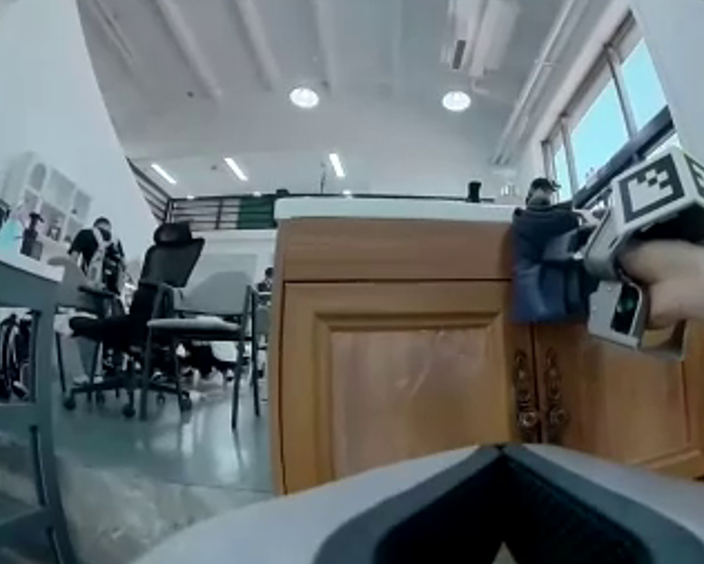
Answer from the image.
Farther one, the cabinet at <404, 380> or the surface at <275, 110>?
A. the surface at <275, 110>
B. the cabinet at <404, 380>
A.
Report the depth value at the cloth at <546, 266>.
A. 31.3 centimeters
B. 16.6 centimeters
A.
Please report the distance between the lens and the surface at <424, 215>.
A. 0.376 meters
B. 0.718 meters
A.
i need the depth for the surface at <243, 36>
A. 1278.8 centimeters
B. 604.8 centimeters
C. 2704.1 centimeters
B.
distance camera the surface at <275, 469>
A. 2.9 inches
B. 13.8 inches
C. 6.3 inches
B.
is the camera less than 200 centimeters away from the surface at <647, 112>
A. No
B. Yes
A.
